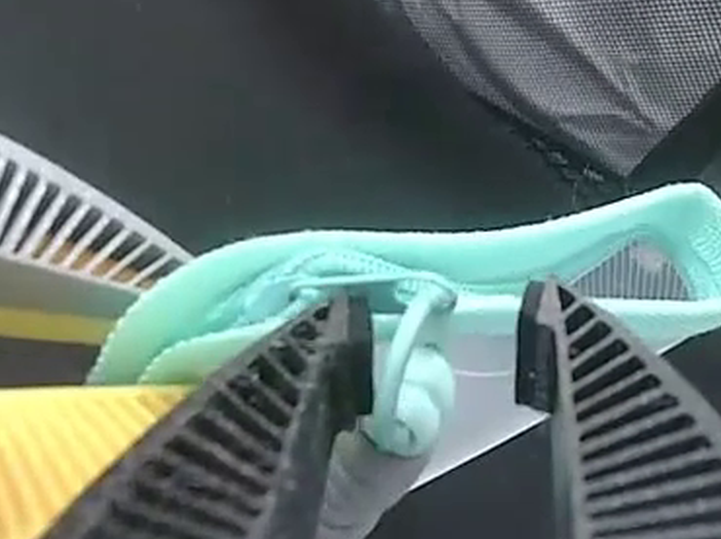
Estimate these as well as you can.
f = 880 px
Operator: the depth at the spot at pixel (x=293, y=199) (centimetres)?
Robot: 44.2 cm
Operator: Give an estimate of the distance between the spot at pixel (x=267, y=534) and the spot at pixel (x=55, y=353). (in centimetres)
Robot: 27.3 cm
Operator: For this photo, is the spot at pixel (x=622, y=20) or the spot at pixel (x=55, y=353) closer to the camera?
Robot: the spot at pixel (x=55, y=353)
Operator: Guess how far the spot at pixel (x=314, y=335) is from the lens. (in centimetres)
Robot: 12.6 cm
